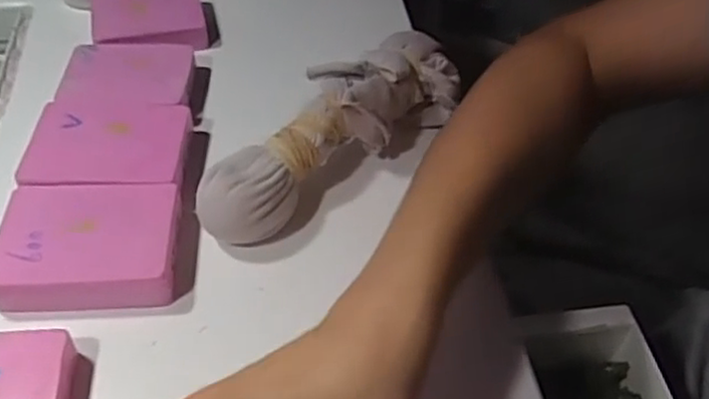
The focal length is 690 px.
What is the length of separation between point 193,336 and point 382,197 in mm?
119

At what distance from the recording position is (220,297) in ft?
1.045

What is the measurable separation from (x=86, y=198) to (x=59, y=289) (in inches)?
1.86

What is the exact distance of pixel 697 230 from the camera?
1.020 meters

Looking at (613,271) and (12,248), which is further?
(613,271)

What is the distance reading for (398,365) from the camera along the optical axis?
0.223 metres

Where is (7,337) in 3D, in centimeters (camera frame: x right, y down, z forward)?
(-14.1, 5.6, 28.2)

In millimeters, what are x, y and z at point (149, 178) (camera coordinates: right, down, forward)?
(-100, -10, 339)

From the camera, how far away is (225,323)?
31.0cm

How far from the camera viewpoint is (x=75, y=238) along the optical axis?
1.021 ft

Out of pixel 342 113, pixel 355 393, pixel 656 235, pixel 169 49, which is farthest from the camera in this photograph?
pixel 656 235

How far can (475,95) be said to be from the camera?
332 mm

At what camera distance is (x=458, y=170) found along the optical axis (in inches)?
11.14

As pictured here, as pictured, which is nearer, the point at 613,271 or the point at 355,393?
the point at 355,393

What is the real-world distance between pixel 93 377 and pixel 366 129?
173 millimetres

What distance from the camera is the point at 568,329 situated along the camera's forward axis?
1.186ft

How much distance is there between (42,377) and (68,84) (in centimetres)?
17.8

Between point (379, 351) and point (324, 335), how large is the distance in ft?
0.073

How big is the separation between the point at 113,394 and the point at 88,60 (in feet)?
0.685

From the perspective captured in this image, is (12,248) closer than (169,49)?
Yes

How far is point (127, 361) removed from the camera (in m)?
0.296

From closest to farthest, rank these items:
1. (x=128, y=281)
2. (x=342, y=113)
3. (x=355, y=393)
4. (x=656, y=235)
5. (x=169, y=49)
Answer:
(x=355, y=393), (x=128, y=281), (x=342, y=113), (x=169, y=49), (x=656, y=235)

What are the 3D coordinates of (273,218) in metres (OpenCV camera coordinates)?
(-0.038, 0.009, 0.328)
